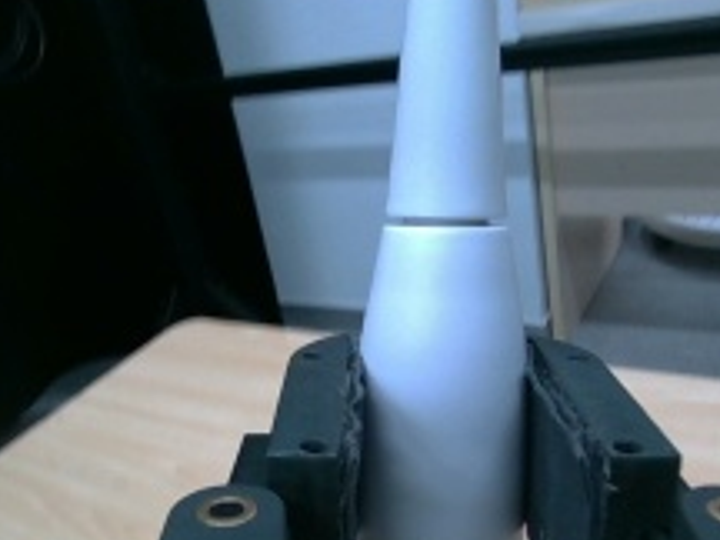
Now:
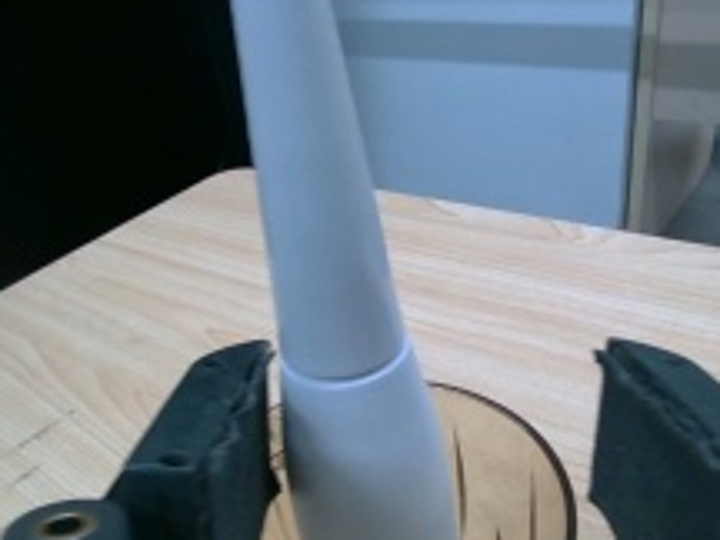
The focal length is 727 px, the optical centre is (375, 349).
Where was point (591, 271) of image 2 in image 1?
hidden
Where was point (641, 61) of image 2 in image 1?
[540, 168]
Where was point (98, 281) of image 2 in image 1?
[84, 434]
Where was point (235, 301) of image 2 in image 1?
[197, 441]
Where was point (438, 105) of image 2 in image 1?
[370, 217]
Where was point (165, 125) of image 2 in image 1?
[122, 258]
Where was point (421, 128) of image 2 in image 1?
[357, 238]
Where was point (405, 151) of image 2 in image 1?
[345, 260]
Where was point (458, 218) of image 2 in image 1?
hidden
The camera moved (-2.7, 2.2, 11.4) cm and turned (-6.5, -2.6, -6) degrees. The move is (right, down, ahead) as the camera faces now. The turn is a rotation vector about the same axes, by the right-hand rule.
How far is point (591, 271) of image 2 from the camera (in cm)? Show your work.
In image 1: hidden, so can't triangulate
Estimated depth ≈ 38.4 cm
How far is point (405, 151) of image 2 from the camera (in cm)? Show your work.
In image 1: (345, 260)
Lens distortion: small
Without the rotation = (345, 260) rotated by (6.5, 2.6, 6) degrees = (392, 174)
Disparity in y = 174 − 151 = 23 px
Pixels from centre = 174 − 349 = -175 px
Depth = (focal length × move down − pixels from centre × move ahead) ÷ disparity = (727 × 2.2 − (-175) × 11.4) ÷ 23 = (1599.4 − (-1995)) ÷ 23 = 3594.4 ÷ 23 = 156.3 cm
